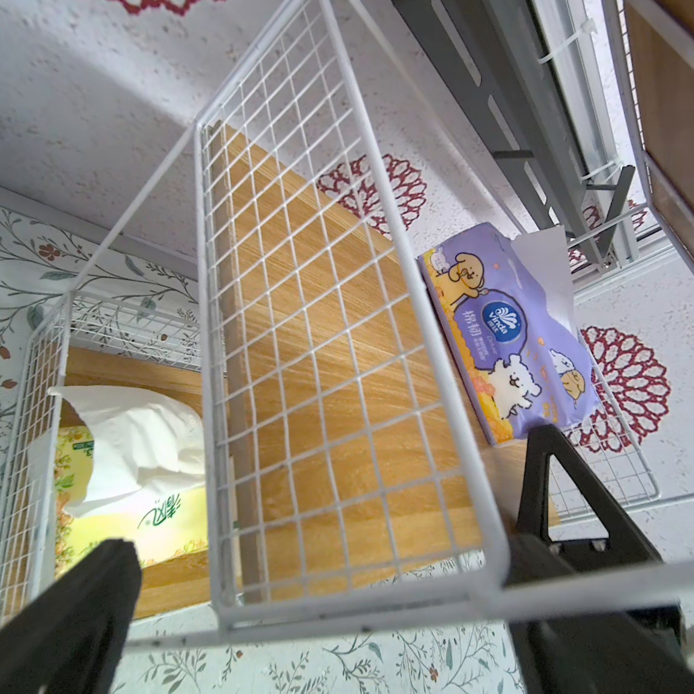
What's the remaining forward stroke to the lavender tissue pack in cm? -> 15.5
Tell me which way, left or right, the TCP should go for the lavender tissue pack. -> right
